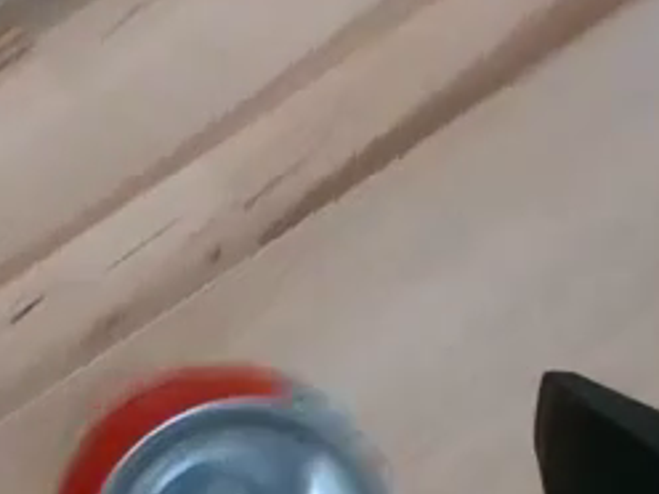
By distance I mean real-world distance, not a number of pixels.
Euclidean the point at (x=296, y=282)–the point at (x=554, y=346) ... 89 mm.
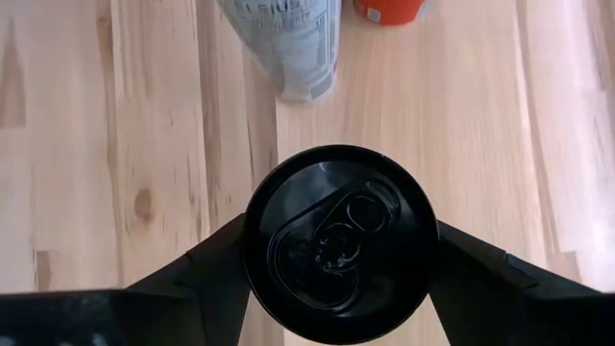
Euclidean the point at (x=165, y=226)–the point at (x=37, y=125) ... 169 mm.
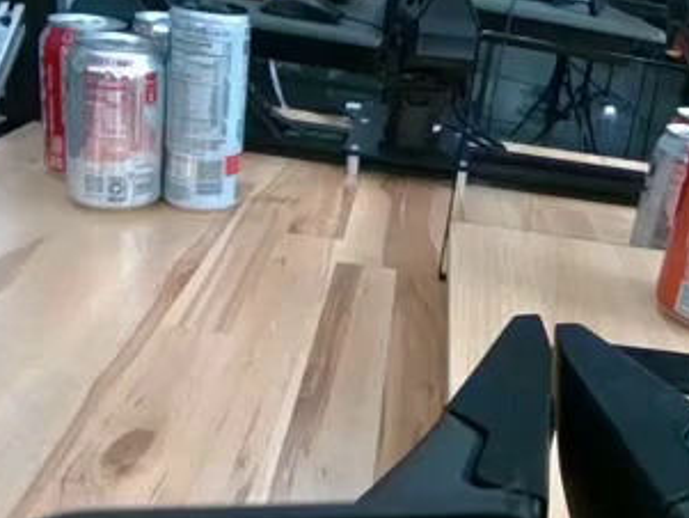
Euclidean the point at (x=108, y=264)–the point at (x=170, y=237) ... 59 mm.
